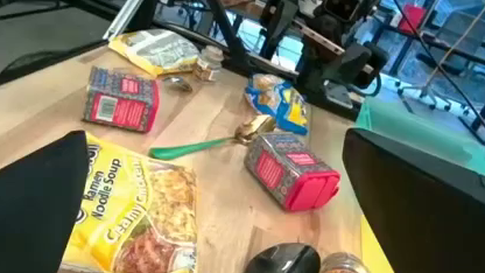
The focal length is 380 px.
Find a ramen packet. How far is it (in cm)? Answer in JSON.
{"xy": [157, 49], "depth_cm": 63.1}
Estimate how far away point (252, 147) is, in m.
0.433
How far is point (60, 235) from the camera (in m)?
0.089
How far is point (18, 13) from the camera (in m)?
3.141
